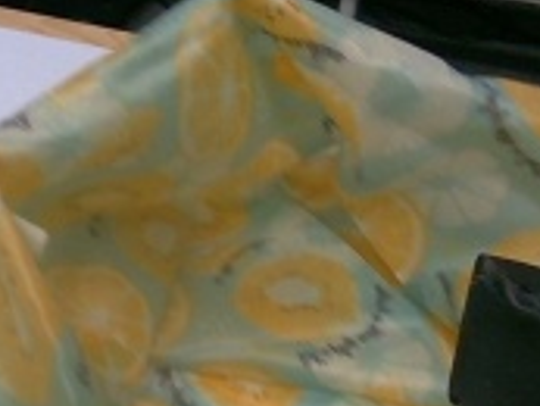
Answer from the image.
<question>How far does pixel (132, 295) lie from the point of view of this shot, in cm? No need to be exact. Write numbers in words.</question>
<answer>Twenty-three centimetres</answer>
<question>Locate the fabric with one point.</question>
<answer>(216, 357)</answer>
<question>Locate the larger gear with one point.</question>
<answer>Larger gear not visible</answer>
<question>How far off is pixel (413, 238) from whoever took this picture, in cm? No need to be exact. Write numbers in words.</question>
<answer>Twenty-five centimetres</answer>
